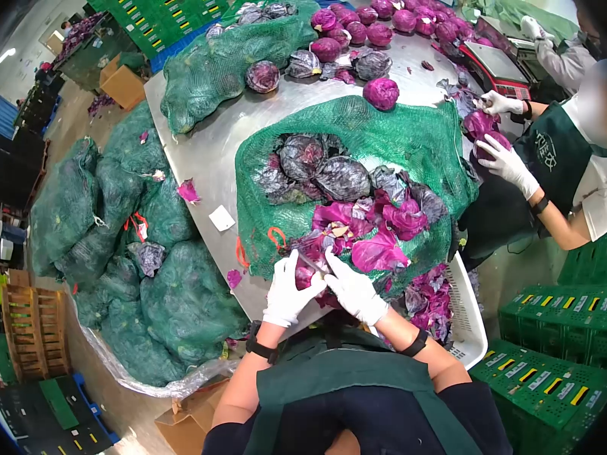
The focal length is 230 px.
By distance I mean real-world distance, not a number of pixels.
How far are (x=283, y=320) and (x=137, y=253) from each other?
30.93 inches

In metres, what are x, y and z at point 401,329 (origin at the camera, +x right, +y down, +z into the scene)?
(0.177, 0.184, 0.363)

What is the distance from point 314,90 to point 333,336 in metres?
0.735

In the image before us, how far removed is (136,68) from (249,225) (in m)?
2.662

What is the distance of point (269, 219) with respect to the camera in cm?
51.5

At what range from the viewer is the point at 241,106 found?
2.272 ft

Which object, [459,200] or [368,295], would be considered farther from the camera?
[459,200]

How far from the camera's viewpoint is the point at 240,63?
59.8 centimetres

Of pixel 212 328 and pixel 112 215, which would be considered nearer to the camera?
pixel 112 215

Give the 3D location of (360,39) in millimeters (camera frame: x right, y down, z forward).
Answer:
(223, -715, 654)

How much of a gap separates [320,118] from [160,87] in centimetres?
83.5

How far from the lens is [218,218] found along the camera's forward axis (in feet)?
1.975

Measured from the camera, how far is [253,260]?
1.725 ft

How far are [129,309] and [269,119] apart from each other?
1.054 m

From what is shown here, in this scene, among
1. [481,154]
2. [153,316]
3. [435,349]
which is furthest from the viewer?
[153,316]

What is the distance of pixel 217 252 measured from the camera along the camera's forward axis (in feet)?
1.935

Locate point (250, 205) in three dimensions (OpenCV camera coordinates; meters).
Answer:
(-0.117, -0.049, 0.508)

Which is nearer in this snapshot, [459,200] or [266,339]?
[266,339]

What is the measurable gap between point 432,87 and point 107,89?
3.065 meters

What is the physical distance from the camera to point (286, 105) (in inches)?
26.71

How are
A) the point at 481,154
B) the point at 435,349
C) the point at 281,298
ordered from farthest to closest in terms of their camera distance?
the point at 481,154, the point at 281,298, the point at 435,349

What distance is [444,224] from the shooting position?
51.5cm

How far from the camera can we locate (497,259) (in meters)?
1.132
